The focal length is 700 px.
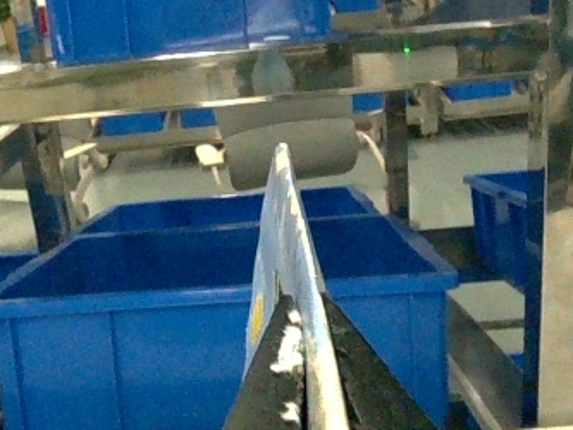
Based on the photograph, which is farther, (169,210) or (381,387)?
(169,210)

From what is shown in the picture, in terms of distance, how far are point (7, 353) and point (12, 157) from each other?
0.581 m

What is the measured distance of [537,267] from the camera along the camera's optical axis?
59.3cm

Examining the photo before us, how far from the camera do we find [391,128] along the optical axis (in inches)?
48.08

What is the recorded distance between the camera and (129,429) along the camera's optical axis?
69.9 cm

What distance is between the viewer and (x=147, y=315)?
2.201 ft

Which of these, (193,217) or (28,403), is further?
(193,217)

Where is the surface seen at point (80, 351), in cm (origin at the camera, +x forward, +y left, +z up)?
(67.8, 20.4, -13.4)

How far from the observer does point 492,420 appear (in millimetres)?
792

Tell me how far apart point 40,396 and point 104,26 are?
1.368 ft

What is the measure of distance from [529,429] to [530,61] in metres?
0.336

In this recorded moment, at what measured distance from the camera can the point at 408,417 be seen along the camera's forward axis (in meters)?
0.076

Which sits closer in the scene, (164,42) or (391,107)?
(164,42)

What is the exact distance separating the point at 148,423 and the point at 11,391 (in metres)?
0.142

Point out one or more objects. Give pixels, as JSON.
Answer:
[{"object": "bag", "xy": [279, 255]}]

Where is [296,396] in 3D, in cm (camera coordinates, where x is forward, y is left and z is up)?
(7.9, -0.1, -2.0)

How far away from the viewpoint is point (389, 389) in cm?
8.0

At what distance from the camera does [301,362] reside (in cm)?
8.6
